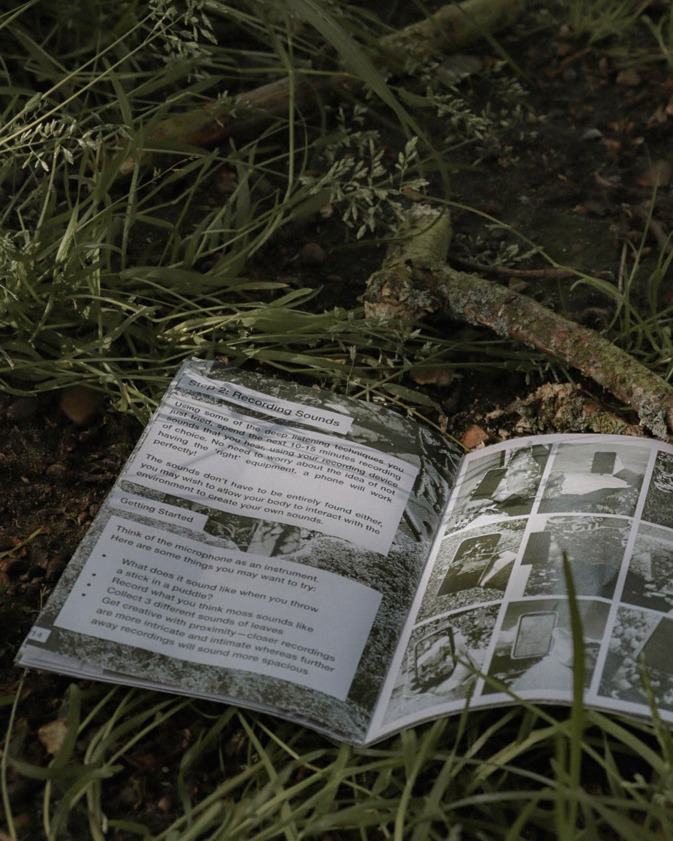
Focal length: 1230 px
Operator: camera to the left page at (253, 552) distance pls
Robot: ~21.9 in
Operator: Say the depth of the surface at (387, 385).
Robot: ~25.1 in
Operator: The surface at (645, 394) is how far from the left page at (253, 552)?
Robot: ~8.1 in
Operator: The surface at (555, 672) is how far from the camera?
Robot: ~19.5 in
